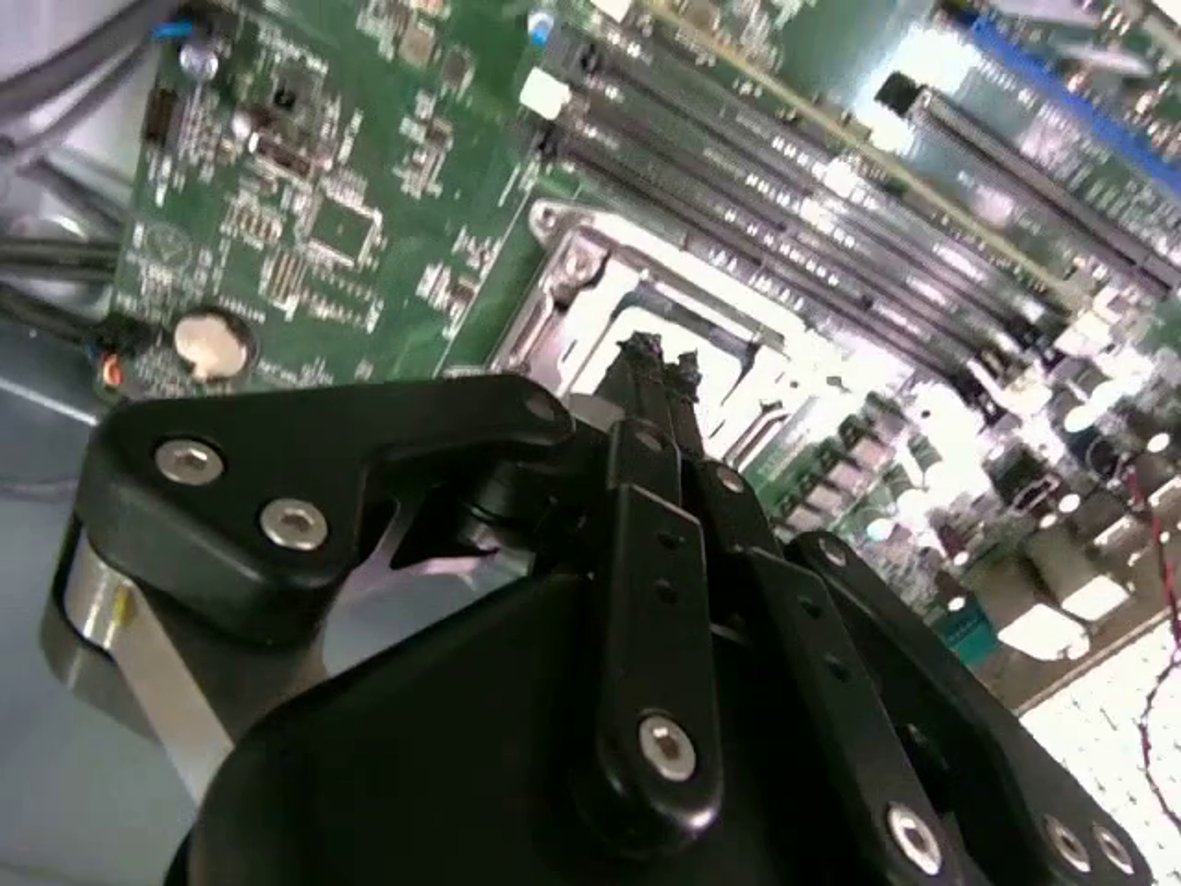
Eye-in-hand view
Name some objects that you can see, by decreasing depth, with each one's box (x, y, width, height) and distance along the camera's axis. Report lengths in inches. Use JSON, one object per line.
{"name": "black cable", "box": [0, 286, 96, 61], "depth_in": 8.8}
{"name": "black cable", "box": [0, 262, 114, 22], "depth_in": 8.2}
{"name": "black cable", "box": [0, 238, 120, 28], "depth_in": 8.2}
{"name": "black cable", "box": [20, 161, 105, 75], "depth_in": 8.0}
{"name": "red wire", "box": [1129, 469, 52, 362], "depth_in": 7.9}
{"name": "red wire", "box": [100, 354, 24, 34], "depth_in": 7.7}
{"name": "black memory slot", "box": [585, 96, 406, 260], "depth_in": 7.3}
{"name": "black memory slot", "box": [552, 120, 404, 260], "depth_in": 7.3}
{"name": "green motherboard", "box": [114, 0, 1067, 515], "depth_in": 7.3}
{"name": "black memory slot", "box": [878, 74, 303, 225], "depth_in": 7.1}
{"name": "black memory slot", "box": [589, 44, 455, 303], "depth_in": 6.8}
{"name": "blue cable", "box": [952, 13, 229, 183], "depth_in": 6.5}
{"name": "black cable", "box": [0, 0, 181, 127], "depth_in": 5.1}

